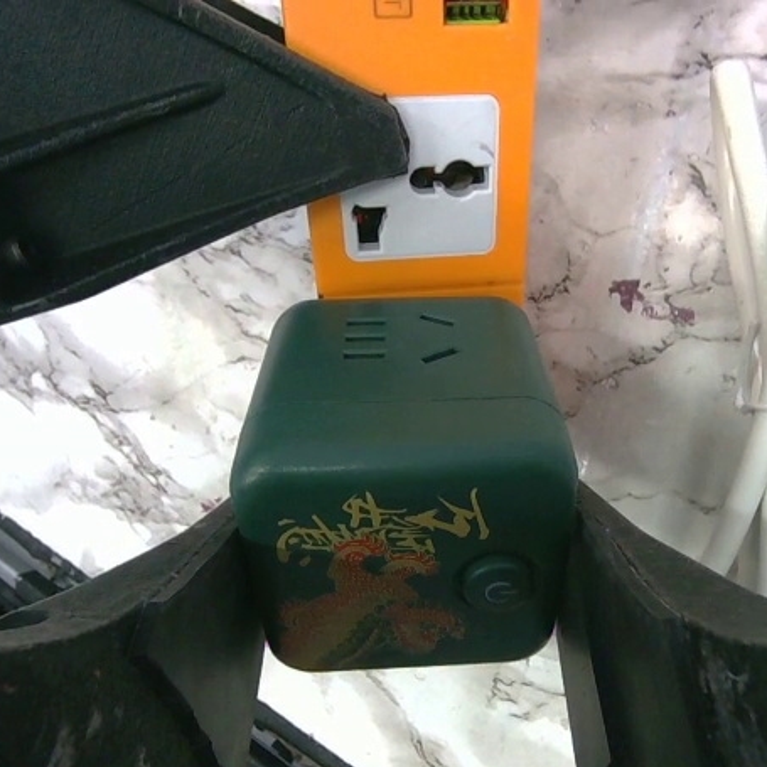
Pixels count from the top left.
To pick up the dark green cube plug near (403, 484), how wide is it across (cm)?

5 centimetres

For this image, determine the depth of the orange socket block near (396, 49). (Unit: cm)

13 centimetres

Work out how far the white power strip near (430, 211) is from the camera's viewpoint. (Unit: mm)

144 millimetres

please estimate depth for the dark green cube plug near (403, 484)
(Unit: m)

0.10 metres

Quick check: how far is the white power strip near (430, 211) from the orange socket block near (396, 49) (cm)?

3 centimetres

